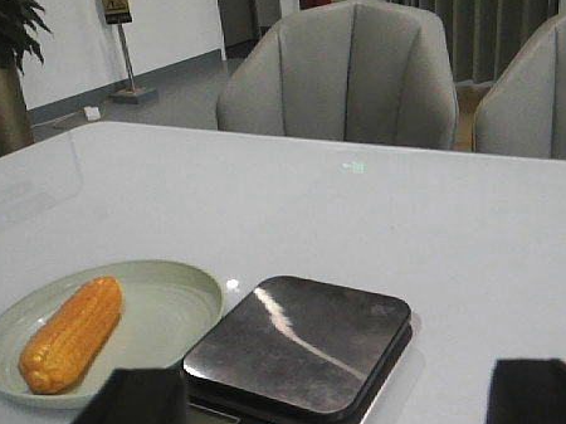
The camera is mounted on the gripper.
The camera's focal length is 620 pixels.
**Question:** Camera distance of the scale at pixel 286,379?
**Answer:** 41.8 centimeters

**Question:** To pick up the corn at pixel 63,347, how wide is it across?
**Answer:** 4.5 centimeters

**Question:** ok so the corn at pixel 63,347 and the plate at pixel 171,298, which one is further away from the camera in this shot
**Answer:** the plate

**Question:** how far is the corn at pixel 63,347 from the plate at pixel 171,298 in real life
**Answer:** 12.4 centimeters

